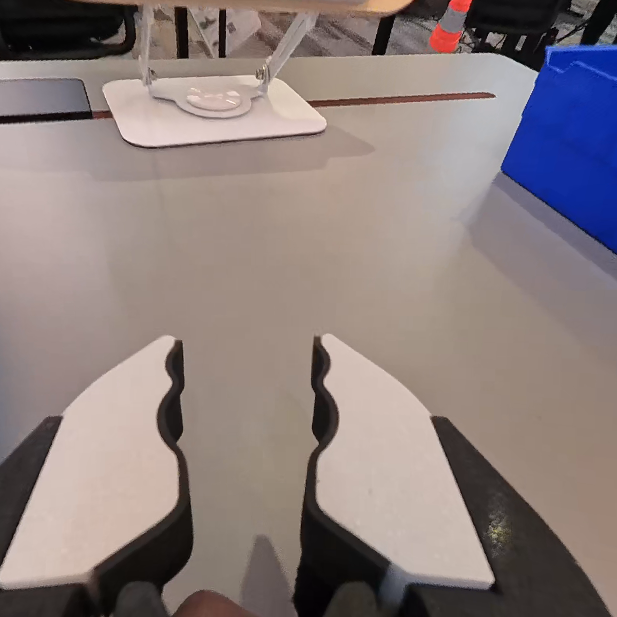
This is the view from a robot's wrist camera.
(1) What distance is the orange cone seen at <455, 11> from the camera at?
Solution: 174.0 cm
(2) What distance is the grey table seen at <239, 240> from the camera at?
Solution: 32.9 cm
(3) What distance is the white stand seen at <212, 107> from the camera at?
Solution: 47.1 cm
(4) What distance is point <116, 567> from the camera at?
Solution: 5.4 cm
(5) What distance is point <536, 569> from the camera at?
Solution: 6.2 cm
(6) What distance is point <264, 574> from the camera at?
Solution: 16.1 cm
